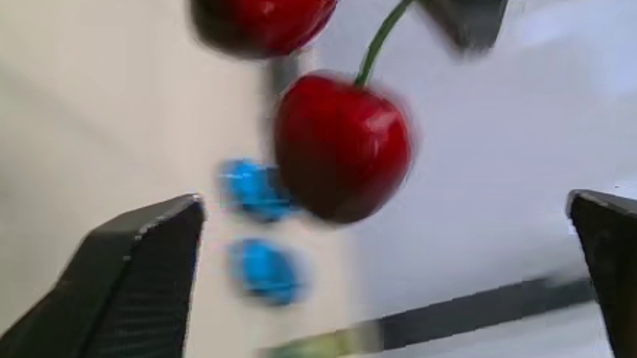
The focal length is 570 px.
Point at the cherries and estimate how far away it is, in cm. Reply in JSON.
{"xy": [339, 146], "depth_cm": 10.2}
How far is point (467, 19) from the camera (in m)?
0.10
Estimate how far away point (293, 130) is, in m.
0.11
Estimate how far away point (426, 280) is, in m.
0.83
